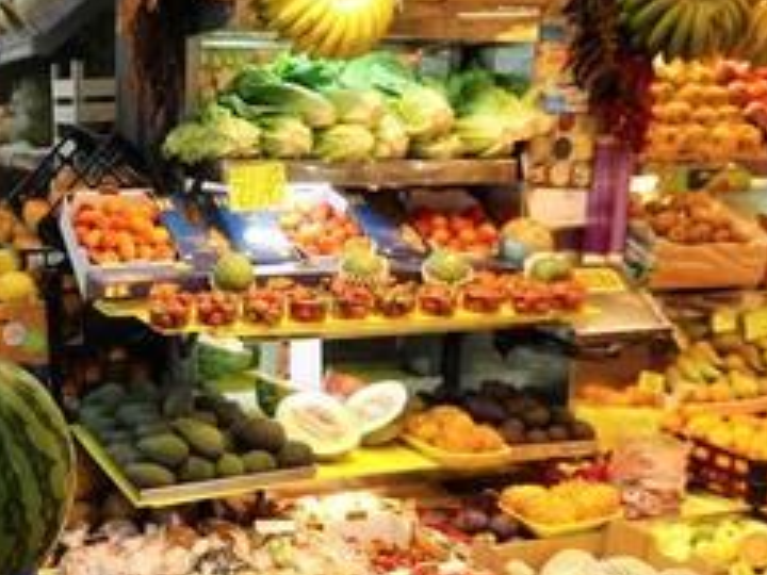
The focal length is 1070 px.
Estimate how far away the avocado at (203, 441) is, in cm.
318.4
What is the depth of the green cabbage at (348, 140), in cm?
340.5
